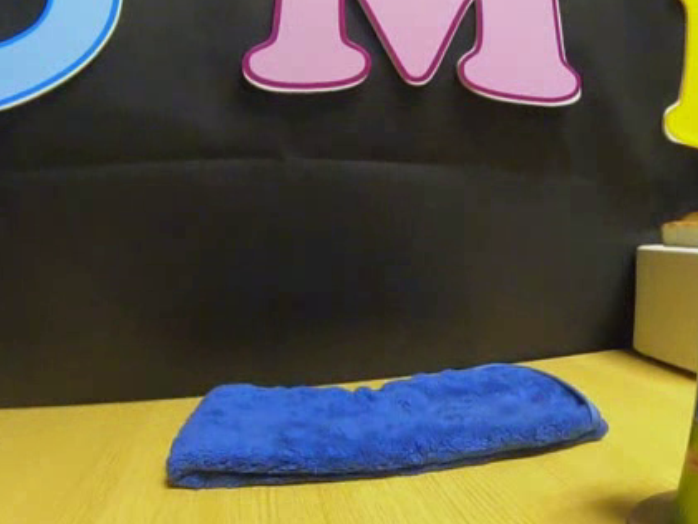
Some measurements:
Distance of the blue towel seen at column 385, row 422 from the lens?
Approx. 396 mm
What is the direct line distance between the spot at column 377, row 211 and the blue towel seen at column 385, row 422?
Approx. 228 mm
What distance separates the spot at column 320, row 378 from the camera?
Approx. 535 mm
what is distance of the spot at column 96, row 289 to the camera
Approx. 466 mm
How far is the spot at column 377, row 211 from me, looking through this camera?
Approx. 510 mm
